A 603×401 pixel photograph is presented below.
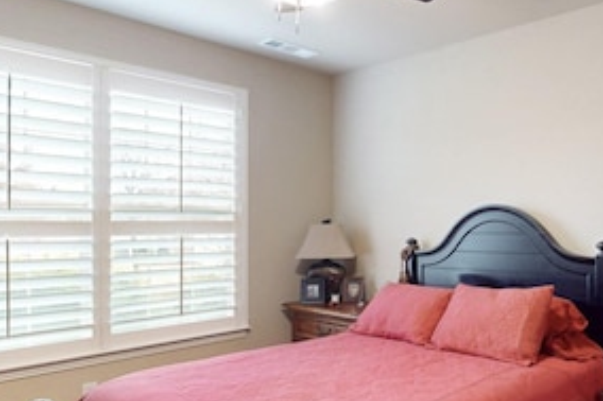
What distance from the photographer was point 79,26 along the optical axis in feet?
11.7

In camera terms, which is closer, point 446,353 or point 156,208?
point 446,353

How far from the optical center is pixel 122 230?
12.1ft

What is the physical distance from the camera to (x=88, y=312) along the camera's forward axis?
3.52 meters

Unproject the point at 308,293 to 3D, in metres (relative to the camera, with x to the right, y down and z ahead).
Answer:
(0.08, 0.72, 4.28)

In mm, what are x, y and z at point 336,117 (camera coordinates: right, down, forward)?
(326, -690, 4772)

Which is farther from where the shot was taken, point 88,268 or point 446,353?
point 88,268

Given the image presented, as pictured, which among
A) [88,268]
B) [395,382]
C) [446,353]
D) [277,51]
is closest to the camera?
[395,382]

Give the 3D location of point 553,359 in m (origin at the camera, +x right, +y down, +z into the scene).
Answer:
(1.29, 0.82, 2.69)

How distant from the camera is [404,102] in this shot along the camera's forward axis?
419 centimetres

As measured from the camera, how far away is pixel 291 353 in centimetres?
295

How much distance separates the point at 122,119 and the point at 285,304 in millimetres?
1769

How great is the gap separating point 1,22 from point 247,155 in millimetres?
1651

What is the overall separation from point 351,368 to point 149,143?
2036 millimetres

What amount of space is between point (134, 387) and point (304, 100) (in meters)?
2.84

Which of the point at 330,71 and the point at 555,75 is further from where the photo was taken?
the point at 330,71

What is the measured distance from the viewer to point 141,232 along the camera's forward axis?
3.76 meters

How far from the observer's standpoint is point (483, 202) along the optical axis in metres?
3.62

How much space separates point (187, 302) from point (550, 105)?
2.70 m

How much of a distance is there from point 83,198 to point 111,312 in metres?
0.72

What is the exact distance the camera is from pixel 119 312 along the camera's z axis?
3.65 m

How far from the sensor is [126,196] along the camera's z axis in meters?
3.69

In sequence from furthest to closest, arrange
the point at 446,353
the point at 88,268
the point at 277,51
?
the point at 277,51 > the point at 88,268 > the point at 446,353
